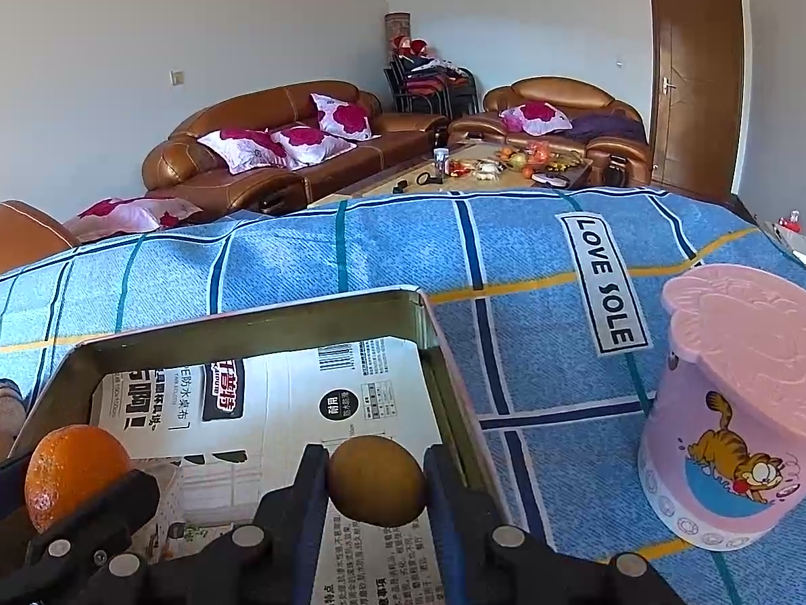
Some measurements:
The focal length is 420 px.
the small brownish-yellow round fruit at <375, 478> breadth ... 1.0 in
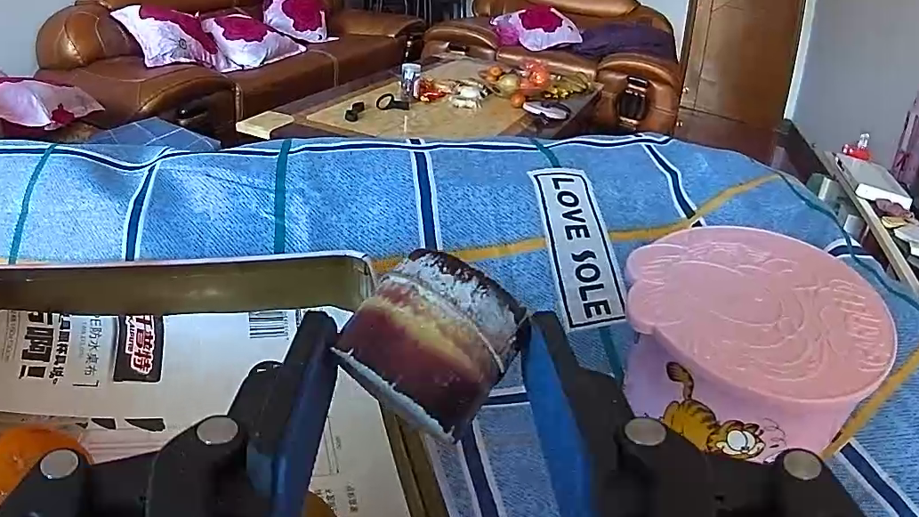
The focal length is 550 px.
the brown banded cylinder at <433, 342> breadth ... 1.2 in
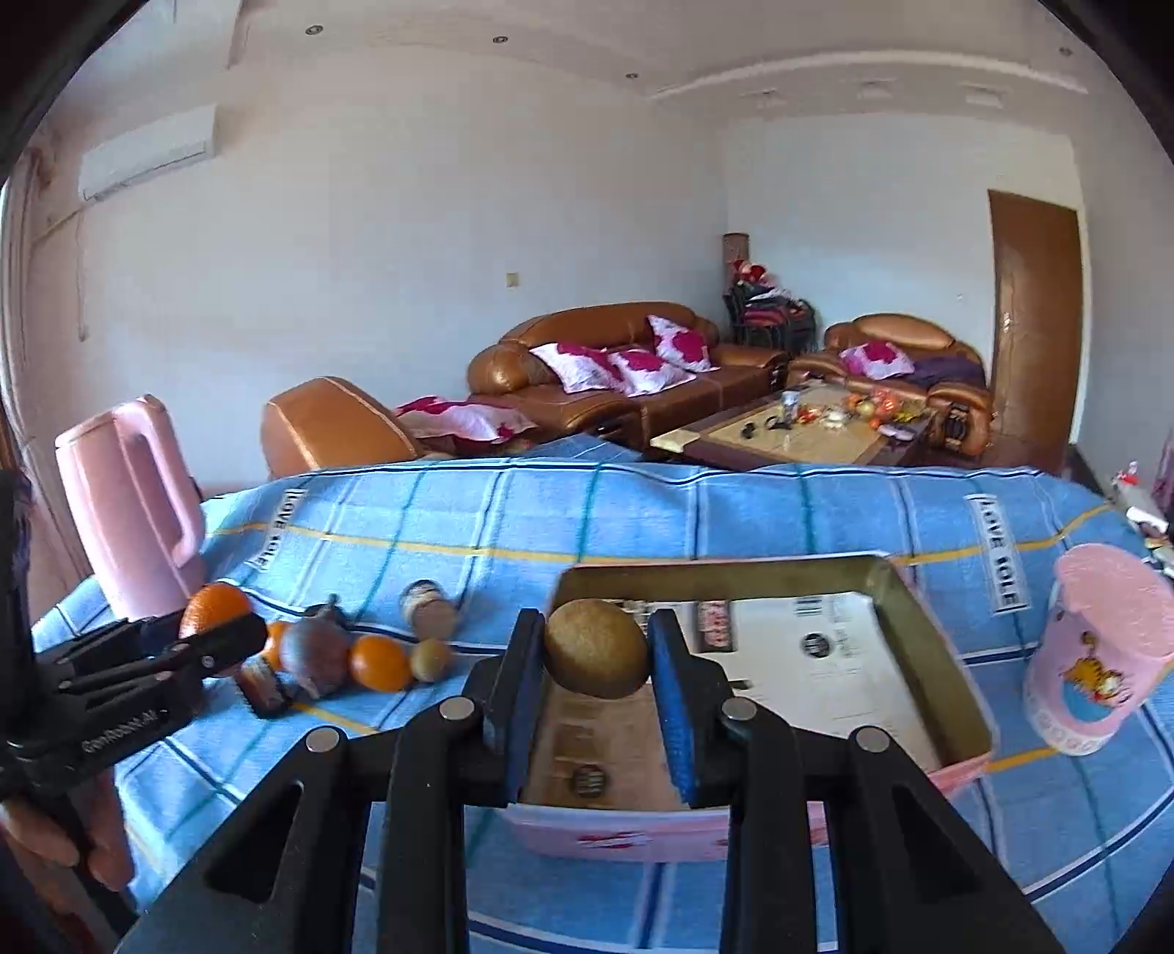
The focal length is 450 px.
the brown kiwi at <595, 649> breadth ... 1.0 in
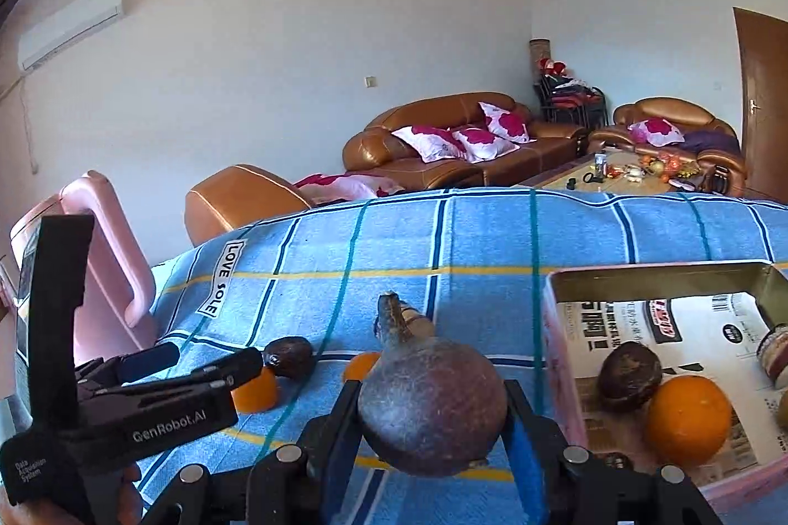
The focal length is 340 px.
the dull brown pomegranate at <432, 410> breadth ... 1.7 in
